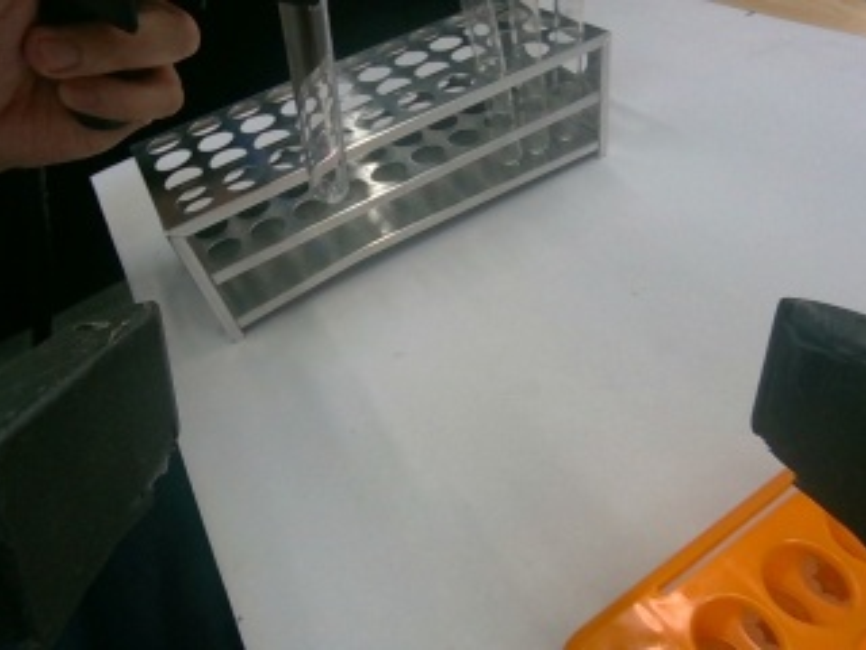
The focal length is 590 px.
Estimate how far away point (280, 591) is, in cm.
20.7
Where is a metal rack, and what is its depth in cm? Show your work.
Location: (263, 242)
Edges: (174, 246), (608, 65)
Size in pixels = sqrt((608 - 174)^2 + (246 - 65)^2) = 470 px
Actual size: about 24.3 cm
Distance from the camera = focal length * actual size / size in pixels = 590 * 24.3 / 470 = 30.5 cm
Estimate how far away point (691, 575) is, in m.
0.141
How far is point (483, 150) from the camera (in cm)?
31.1
